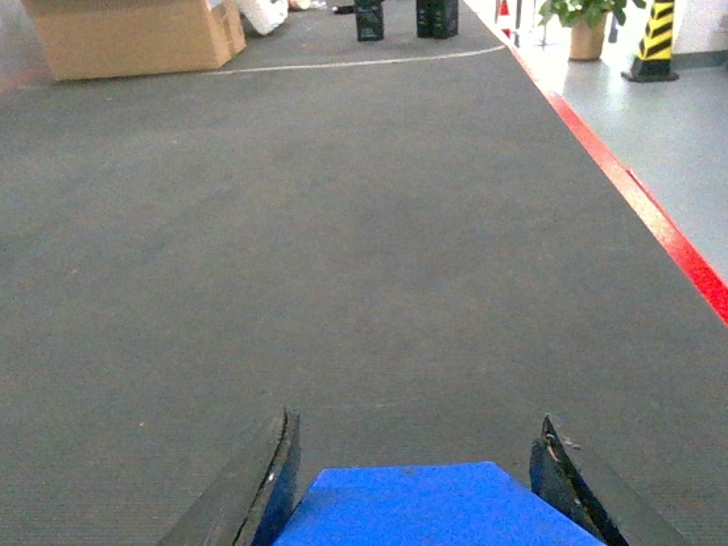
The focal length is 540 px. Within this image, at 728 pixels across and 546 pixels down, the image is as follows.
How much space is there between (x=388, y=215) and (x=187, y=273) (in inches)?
9.42

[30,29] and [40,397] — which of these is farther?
[30,29]

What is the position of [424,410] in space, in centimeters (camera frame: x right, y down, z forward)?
(4.2, 9.8, 37.3)

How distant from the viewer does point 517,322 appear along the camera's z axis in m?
0.449

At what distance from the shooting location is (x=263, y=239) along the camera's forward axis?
24.30 inches

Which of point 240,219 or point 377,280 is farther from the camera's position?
point 240,219

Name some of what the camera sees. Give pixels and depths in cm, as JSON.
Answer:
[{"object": "belt", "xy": [273, 256], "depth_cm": 58.1}]

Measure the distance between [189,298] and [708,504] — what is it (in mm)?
450

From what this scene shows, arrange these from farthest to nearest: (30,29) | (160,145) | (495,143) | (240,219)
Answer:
(30,29), (160,145), (495,143), (240,219)

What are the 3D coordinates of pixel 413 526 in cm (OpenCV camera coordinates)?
(0.7, 3.5, 7.1)

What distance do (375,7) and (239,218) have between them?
1096 millimetres

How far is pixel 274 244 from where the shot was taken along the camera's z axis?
1.986 ft

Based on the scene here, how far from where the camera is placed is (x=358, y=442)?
13.94 inches

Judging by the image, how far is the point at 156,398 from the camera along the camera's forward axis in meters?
0.410

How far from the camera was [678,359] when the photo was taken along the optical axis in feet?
1.294

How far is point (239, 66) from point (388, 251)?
1081 mm

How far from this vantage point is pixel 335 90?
3.743 feet

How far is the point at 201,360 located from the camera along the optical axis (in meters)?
0.444
